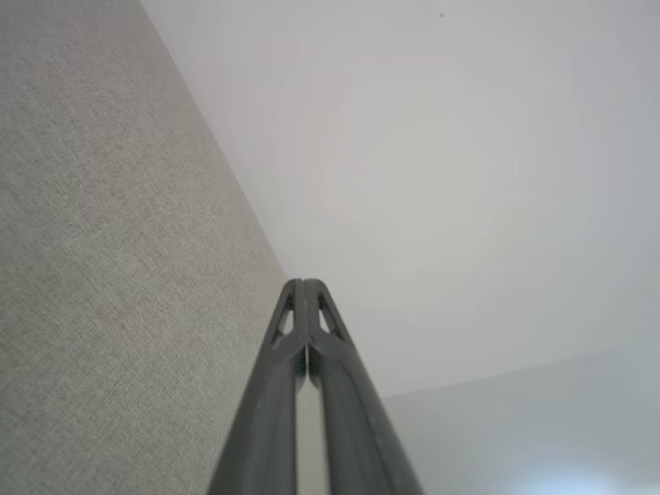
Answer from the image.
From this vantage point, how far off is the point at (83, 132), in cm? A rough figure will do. It's roughly 21 centimetres from the lens.
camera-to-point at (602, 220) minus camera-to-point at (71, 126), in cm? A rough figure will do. 45 centimetres farther.
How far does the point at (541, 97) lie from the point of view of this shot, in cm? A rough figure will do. About 55 centimetres.
